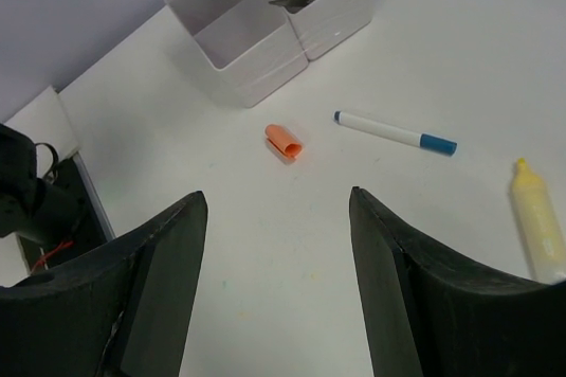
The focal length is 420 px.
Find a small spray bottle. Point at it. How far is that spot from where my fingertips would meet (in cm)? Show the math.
Where the fingertips would meet: at (277, 200), depth ≈ 14.9 cm
Small spray bottle: at (549, 254), depth ≈ 29.2 cm
Ahead = object depth − fingertip depth = 29.2 − 14.9 = 14.3 cm
Right of the fingertips ≈ 18.7 cm
Down from the fingertips ≈ 5.7 cm
Distance = √(ahead² + right² + down²) = √(14.3² + 18.7² + 5.7²) = 24.2 cm
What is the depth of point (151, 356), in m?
0.092
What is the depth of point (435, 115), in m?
0.392
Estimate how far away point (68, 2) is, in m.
0.618
